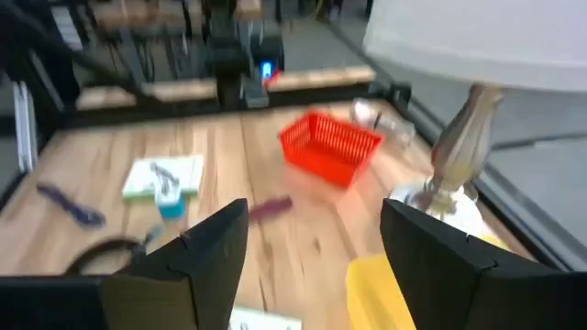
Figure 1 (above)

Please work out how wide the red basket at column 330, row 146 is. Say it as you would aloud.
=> fifteen centimetres
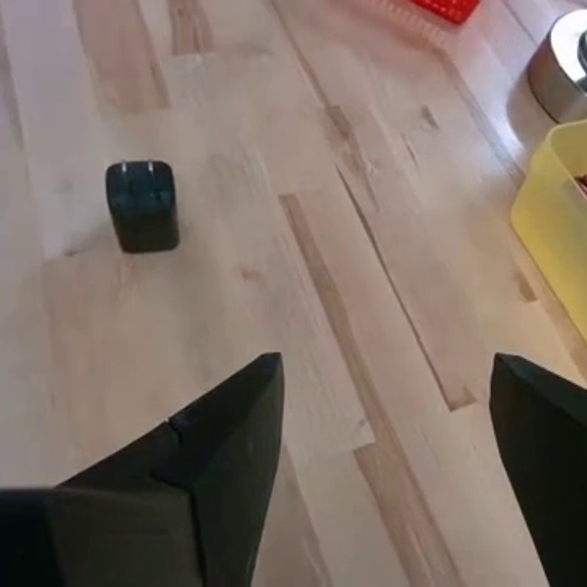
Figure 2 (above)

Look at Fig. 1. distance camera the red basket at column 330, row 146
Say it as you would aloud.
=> fifty-seven centimetres
